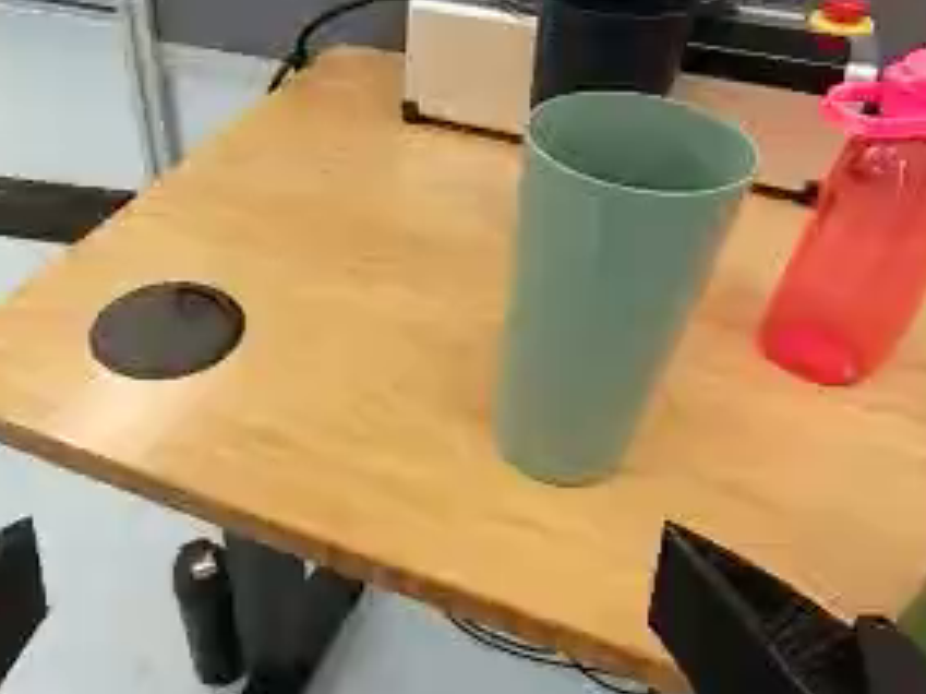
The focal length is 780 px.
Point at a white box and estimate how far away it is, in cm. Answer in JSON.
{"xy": [472, 60], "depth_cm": 64.6}
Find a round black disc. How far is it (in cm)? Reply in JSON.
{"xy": [168, 332], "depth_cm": 47.4}
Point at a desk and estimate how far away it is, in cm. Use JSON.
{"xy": [355, 283], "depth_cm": 51.5}
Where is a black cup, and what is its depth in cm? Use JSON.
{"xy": [610, 40], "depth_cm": 42.7}
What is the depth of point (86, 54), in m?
2.686
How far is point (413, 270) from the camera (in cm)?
52.7
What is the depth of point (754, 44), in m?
0.564
